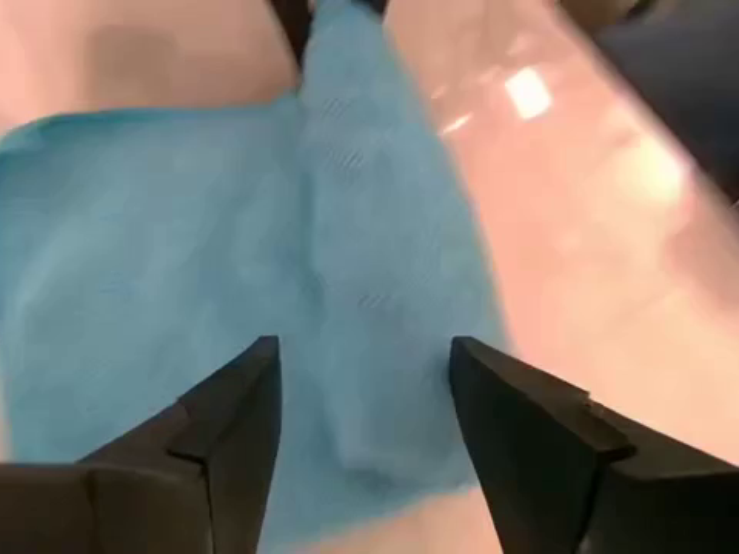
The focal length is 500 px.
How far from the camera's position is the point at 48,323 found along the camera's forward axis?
13.3 cm

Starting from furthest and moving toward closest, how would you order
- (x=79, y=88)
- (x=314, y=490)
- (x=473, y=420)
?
1. (x=79, y=88)
2. (x=314, y=490)
3. (x=473, y=420)

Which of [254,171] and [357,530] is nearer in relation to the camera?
[357,530]

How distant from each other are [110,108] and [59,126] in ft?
0.060

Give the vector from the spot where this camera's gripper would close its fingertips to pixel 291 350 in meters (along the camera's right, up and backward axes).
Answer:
(-0.024, -0.002, -0.038)

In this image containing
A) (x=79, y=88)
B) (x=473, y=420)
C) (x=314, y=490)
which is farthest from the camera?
(x=79, y=88)

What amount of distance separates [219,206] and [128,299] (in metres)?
0.042

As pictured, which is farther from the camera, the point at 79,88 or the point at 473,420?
the point at 79,88

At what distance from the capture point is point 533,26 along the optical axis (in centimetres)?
25.4

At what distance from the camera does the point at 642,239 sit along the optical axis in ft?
0.700

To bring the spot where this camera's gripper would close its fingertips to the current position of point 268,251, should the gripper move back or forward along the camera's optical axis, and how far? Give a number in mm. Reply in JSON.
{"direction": "forward", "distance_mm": 50}

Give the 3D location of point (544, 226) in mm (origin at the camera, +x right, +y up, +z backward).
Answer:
(67, 19, -201)

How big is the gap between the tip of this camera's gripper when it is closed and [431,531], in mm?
63

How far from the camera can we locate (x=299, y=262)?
160mm

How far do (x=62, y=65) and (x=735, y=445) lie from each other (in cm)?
27.4

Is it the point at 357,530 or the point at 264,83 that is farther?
the point at 264,83

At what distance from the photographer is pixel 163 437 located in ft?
0.200

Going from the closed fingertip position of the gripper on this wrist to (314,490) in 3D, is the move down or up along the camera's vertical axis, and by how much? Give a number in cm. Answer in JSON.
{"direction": "down", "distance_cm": 3.8}

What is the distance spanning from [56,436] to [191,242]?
6.7cm

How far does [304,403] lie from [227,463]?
80 mm

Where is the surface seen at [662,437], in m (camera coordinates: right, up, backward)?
(0.038, -0.021, -0.068)

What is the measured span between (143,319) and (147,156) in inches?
2.31

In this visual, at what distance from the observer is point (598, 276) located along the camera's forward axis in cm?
19.8

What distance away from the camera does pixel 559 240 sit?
200 millimetres

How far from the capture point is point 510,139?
0.216 m

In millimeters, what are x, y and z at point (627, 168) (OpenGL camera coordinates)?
(112, 48, -229)

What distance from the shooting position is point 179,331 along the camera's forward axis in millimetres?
142
